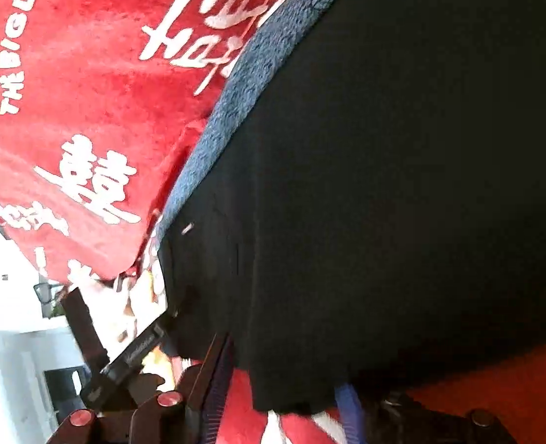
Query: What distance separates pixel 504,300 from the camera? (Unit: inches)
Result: about 2.8 in
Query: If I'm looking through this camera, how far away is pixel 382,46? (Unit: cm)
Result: about 10.1 cm
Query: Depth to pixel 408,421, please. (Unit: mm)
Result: about 62 mm
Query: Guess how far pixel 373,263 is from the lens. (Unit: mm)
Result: about 109 mm
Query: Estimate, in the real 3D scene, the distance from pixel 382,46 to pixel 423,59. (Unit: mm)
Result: about 20 mm
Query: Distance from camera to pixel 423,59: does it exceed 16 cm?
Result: no
